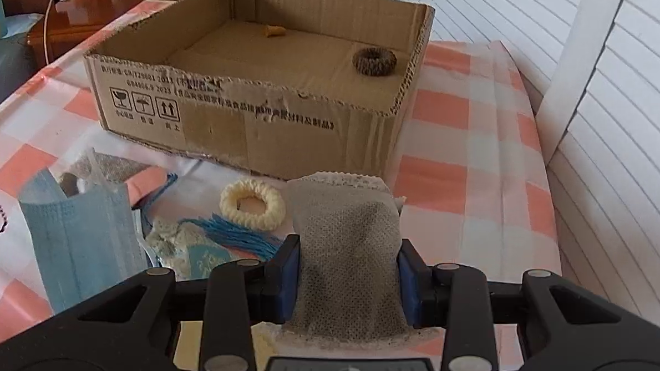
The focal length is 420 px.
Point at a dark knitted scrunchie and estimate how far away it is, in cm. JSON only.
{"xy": [375, 60], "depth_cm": 40.8}
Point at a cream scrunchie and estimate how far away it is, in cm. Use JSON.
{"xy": [253, 204], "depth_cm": 28.4}
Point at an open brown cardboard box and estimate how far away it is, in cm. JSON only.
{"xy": [275, 126], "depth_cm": 27.0}
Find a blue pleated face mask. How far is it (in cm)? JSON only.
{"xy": [81, 237], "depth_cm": 16.9}
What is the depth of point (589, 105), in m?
0.355
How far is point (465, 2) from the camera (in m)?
0.672
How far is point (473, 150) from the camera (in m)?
0.357
